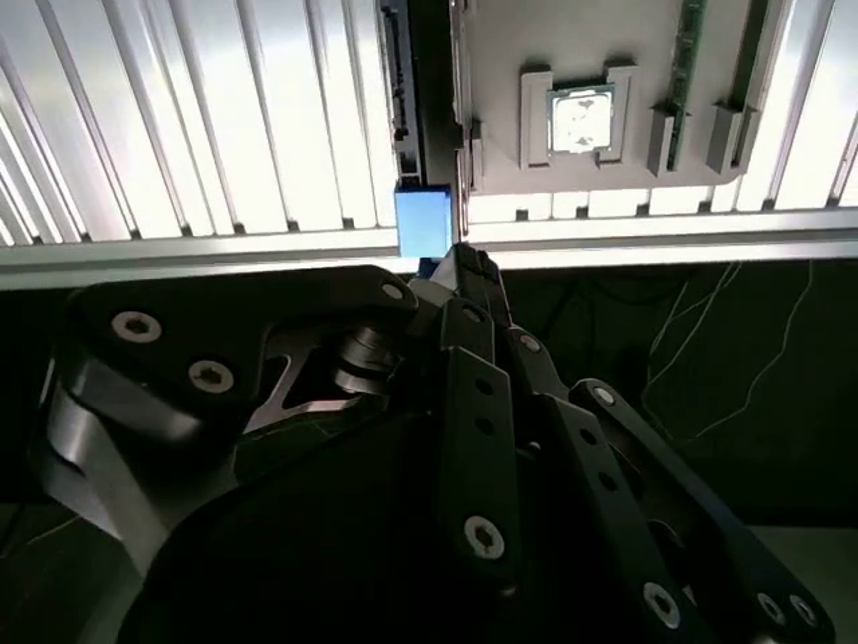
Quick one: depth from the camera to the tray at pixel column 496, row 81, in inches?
12.0 in
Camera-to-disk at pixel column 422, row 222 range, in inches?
7.7 in
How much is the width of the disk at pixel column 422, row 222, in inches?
0.8 in
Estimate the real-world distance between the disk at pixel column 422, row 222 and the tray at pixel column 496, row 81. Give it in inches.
6.1 in
